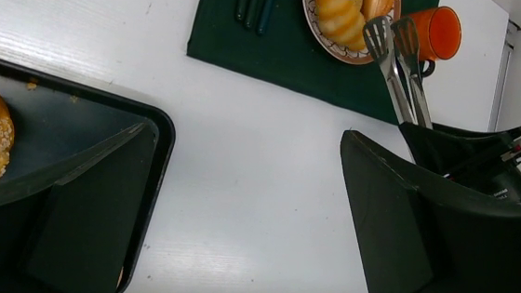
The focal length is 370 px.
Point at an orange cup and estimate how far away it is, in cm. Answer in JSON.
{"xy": [438, 24], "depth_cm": 60.4}
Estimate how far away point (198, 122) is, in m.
0.49
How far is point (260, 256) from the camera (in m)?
0.55
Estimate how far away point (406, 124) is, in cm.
45.5
